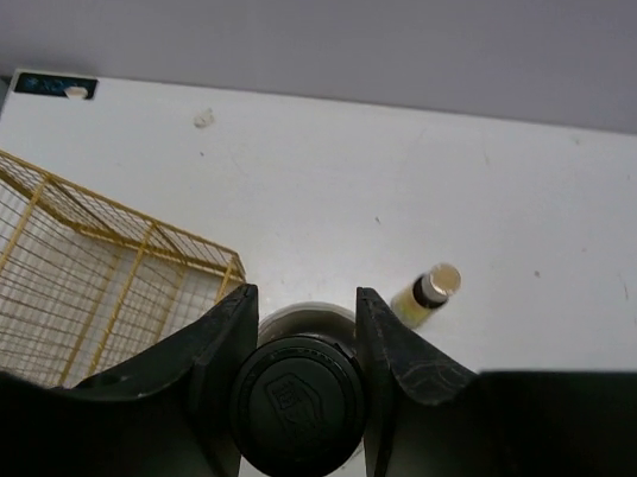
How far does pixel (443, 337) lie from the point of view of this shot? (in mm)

542

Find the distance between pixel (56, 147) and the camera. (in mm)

606

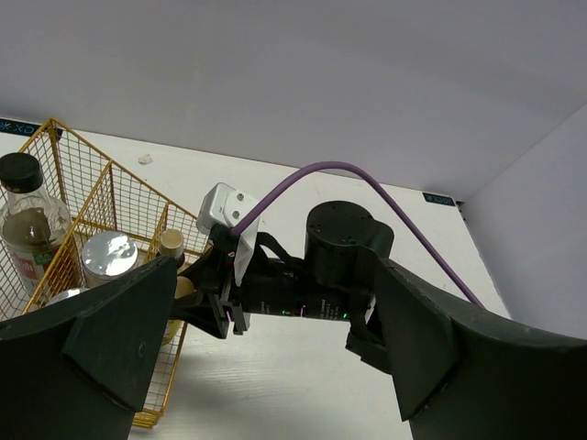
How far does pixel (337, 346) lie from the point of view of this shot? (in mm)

639

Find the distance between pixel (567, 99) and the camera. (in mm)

776

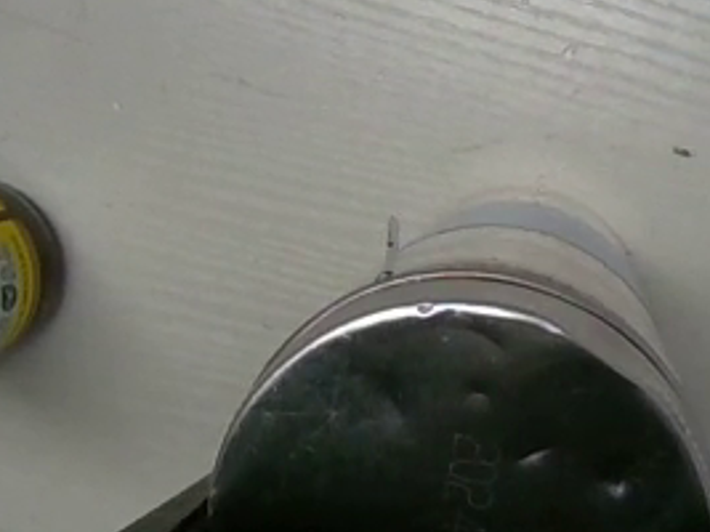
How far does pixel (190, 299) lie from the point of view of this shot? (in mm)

276

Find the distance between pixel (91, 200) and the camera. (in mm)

277

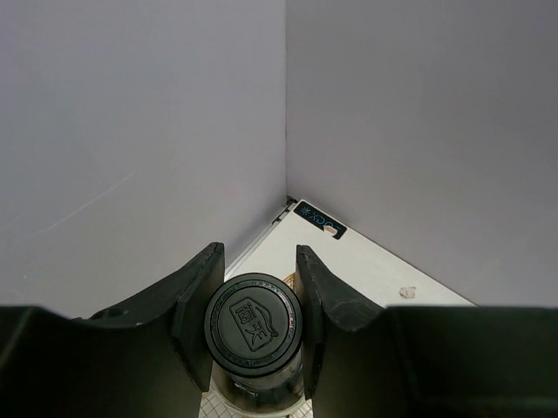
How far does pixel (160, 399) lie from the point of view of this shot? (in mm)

72

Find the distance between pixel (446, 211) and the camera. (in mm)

482

